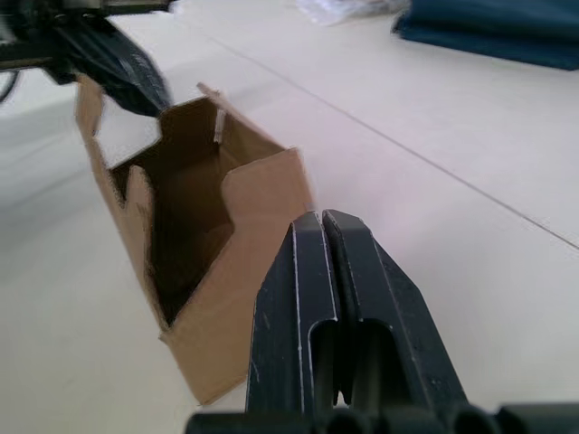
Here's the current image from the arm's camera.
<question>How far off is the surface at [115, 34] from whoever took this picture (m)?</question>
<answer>About 0.183 metres.</answer>
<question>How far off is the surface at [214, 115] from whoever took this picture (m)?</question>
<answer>About 0.178 metres.</answer>
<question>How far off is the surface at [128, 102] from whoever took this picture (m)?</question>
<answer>About 0.175 metres.</answer>
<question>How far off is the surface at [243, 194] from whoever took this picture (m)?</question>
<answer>About 0.117 metres.</answer>
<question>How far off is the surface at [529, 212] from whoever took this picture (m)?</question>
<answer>About 0.223 metres.</answer>
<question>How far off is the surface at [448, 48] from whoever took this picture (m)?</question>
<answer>About 0.437 metres.</answer>
